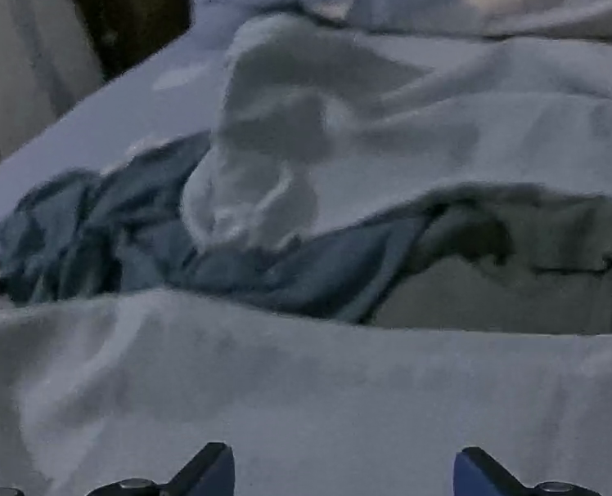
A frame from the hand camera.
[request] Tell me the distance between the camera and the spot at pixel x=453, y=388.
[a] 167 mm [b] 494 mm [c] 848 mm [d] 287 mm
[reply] d
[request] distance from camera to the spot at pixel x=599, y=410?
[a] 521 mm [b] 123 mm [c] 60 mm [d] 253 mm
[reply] d
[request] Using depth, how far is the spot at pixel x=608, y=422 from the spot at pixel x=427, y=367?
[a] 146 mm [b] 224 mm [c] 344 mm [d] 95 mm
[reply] d
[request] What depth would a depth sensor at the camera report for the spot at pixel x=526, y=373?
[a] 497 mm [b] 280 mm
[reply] b
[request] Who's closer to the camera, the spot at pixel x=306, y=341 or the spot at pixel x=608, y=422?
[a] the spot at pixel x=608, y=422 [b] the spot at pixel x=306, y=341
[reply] a
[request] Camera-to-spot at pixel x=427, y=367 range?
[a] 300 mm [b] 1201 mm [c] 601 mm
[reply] a
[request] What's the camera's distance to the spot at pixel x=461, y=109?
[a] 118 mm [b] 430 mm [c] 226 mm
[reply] b
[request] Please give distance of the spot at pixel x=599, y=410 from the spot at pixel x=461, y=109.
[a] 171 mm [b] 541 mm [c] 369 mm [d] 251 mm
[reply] d
